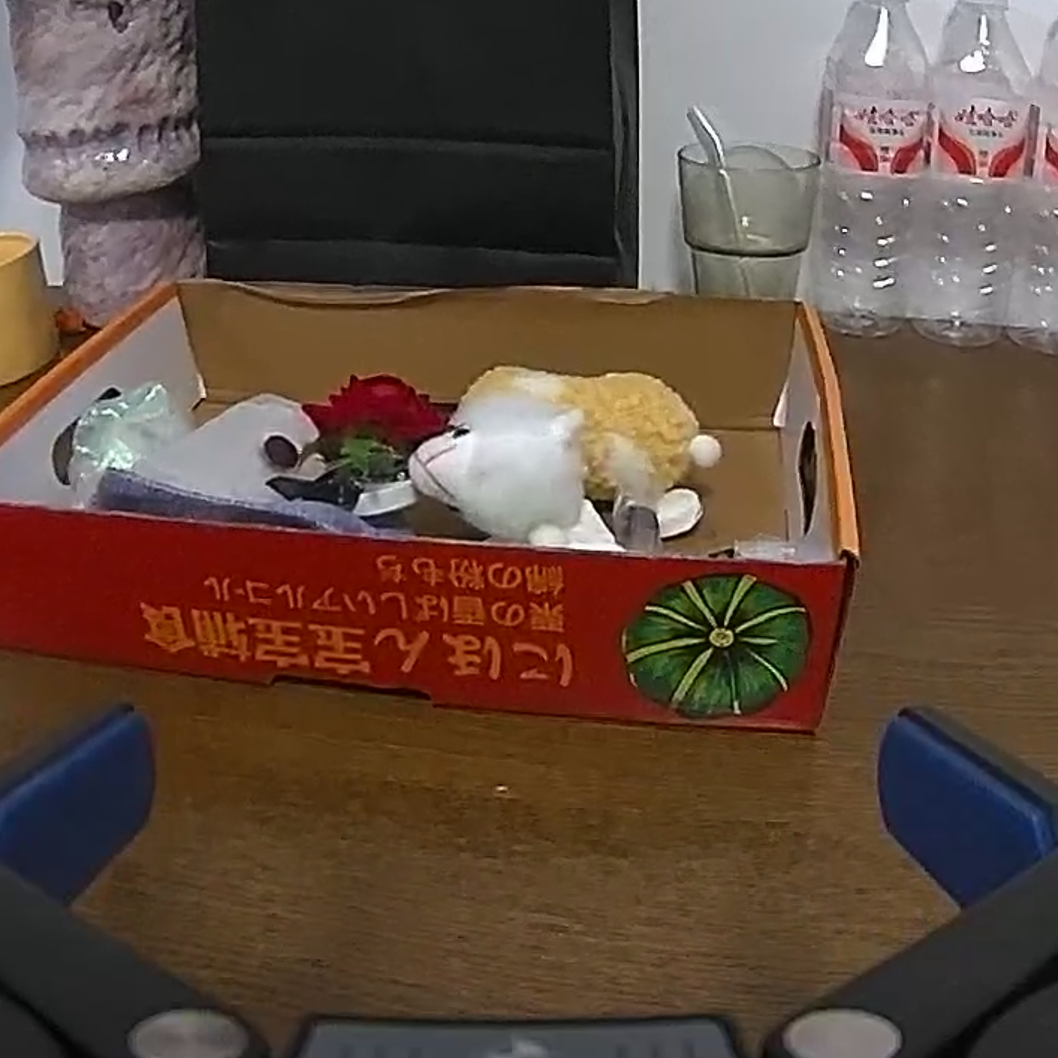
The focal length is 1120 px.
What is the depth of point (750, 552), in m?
0.45
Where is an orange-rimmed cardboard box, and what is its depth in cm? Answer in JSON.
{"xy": [696, 630], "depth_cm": 34.4}
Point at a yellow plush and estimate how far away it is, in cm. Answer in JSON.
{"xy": [638, 442], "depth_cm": 46.2}
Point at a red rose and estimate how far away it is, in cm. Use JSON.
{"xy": [371, 407], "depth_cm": 42.1}
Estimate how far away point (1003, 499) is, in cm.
49.8
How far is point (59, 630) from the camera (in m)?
0.39
